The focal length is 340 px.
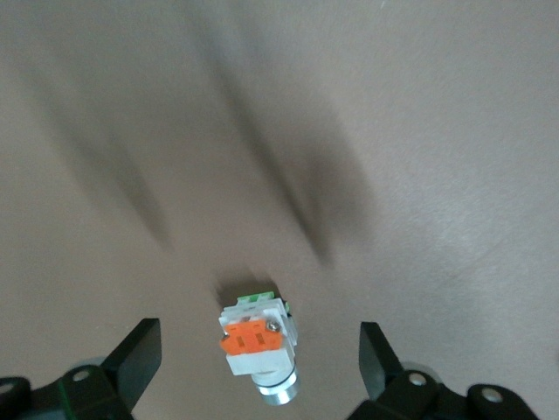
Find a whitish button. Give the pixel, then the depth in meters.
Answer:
[258, 346], 0.188 meters

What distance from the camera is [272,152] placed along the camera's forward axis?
177 mm

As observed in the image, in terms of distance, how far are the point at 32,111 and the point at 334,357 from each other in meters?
0.23

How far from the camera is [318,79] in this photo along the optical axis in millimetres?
162

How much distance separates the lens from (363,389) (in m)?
0.22

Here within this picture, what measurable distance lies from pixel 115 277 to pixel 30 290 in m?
0.07

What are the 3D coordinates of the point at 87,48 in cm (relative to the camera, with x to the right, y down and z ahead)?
(-10.0, -8.5, 17.2)

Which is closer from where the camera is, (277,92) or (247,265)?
(277,92)

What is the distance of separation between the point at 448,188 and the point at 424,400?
109 mm

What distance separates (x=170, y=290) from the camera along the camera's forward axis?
0.22 metres

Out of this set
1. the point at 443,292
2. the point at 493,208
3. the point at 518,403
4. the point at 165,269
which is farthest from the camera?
the point at 165,269

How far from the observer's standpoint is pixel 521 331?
192 mm

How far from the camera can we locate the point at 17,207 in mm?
212

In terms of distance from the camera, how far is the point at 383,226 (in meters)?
0.18

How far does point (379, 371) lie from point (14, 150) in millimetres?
228

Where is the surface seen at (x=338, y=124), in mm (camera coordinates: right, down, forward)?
(28, -44, 168)

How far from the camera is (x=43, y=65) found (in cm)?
17.9

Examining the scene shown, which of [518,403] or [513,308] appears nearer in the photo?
[518,403]
